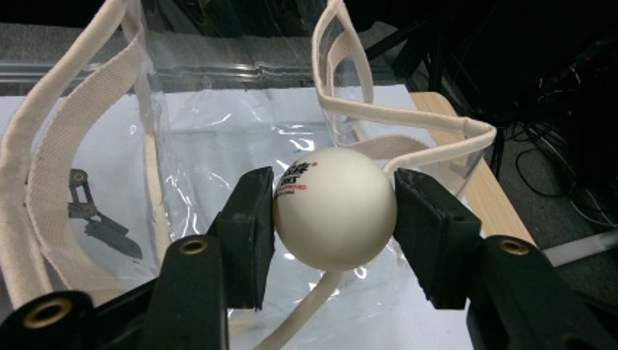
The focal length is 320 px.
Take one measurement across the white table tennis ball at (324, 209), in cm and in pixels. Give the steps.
True size ≈ 3.5 cm
Endpoints: (274, 209), (395, 209)
Size in the image = 395 - 274 = 121 px
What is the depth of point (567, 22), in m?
1.085
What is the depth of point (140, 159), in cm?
31.3
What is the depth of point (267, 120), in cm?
37.7
